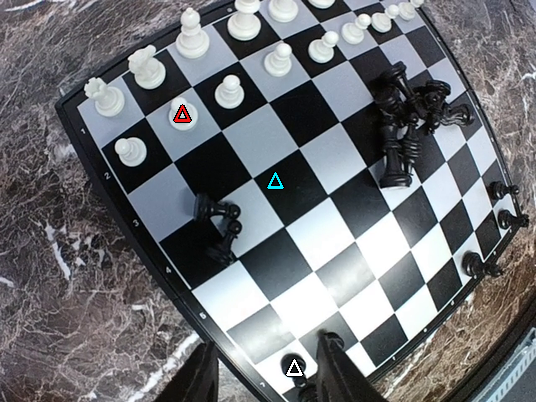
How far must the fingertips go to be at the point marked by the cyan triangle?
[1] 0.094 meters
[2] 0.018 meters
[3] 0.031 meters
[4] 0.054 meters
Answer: 1
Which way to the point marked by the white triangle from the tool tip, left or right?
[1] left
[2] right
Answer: 2
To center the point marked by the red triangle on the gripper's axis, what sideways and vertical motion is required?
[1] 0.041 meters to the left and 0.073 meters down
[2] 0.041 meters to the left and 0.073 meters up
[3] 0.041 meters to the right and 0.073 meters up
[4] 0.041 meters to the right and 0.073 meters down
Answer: 2
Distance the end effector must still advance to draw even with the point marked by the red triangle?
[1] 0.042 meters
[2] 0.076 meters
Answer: 2
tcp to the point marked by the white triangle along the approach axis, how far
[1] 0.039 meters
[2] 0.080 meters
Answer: 1
